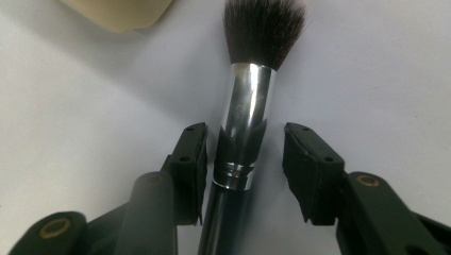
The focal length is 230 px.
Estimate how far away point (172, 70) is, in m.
0.11
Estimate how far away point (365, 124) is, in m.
0.11
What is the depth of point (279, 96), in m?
0.11
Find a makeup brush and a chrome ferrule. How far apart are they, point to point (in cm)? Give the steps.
Makeup brush: at (264, 22), depth ≈ 8.6 cm
Chrome ferrule: at (243, 125), depth ≈ 9.4 cm
Difference across the image ≈ 3.9 cm
Depth difference = 9.4 - 8.6 = 0.8 cm
Distance = √(difference across the image² + depth difference²) = √(3.9² + 0.8²) = 4.0 cm
